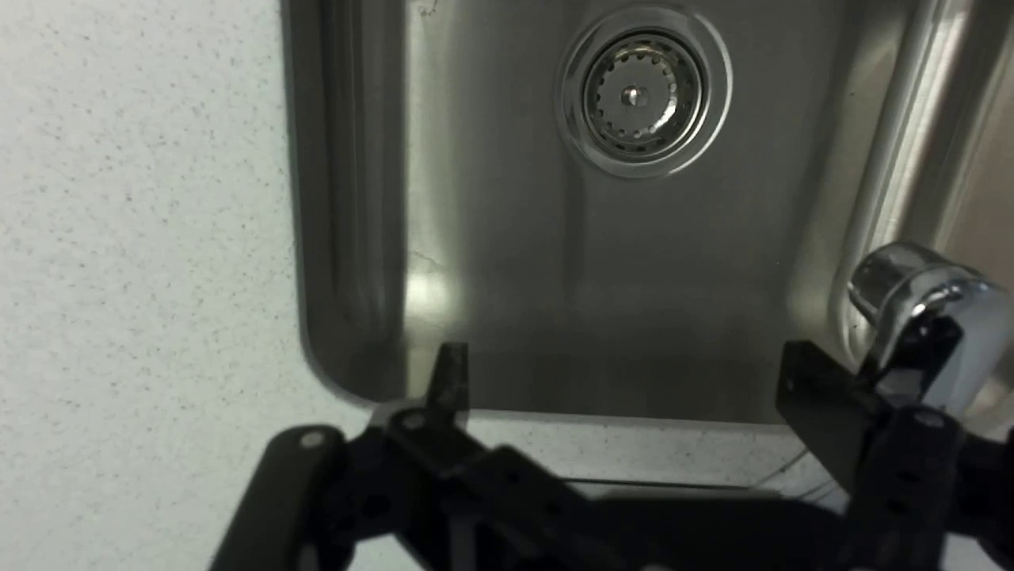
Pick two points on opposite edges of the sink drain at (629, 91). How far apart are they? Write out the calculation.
Actual size: about 11.8 cm
Endpoints: (558, 91), (730, 91)
Size in the image = 730 - 558 = 172 px
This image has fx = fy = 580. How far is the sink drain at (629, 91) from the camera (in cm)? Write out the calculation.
Distance = focal length * actual size / size in the image = 580 * 11.8 / 172 = 39.8 cm
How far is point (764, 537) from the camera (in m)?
0.09
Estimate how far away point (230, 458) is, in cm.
31.6
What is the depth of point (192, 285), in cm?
28.0
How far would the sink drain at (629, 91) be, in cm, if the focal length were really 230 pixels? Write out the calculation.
Distance = focal length * actual size / size in the image = 230 * 11.8 / 172 = 15.8 cm
